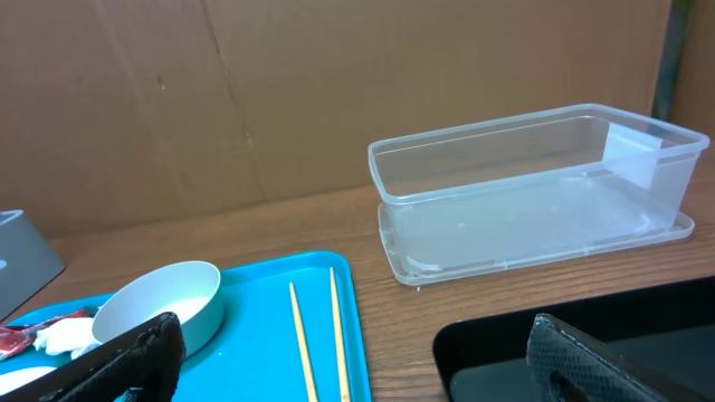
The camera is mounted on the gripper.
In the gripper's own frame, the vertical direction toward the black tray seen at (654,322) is down.
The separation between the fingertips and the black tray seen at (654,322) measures 29.8 centimetres.
